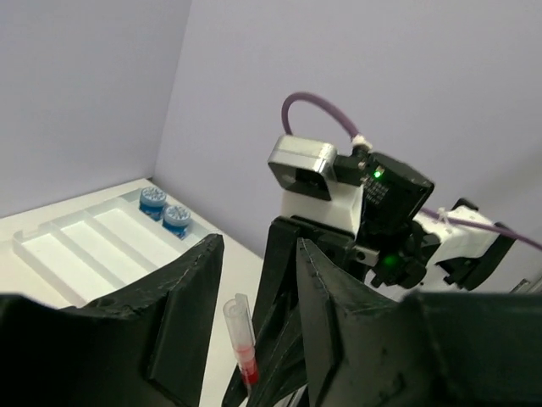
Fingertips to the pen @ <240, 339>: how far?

The fingertips are 2.1in from the pen @ <240, 339>.

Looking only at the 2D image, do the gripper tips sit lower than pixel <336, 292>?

No.

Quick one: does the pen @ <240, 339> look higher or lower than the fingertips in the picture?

The pen @ <240, 339> is lower in the picture.

